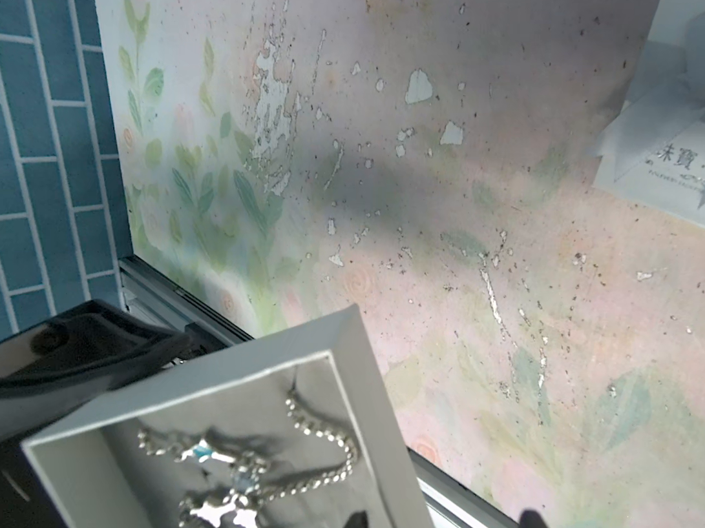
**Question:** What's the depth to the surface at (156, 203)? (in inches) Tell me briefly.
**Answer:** Looks like 23.2 inches.

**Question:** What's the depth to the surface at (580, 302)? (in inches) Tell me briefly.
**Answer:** Looks like 8.5 inches.

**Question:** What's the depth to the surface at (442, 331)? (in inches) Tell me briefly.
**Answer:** Looks like 11.5 inches.

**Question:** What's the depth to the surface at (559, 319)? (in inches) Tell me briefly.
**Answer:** Looks like 9.0 inches.

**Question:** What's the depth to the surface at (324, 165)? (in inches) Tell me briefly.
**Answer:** Looks like 13.6 inches.

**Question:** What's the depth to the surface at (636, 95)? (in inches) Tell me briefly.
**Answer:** Looks like 6.4 inches.

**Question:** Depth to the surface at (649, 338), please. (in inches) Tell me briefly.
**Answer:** Approximately 7.6 inches.

